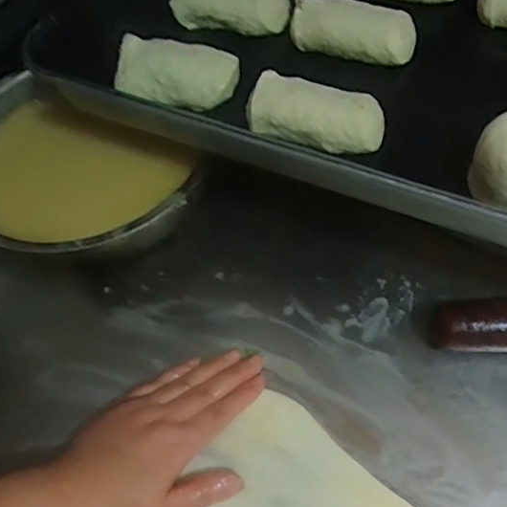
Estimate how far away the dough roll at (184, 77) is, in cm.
40.2
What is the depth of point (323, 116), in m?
0.35
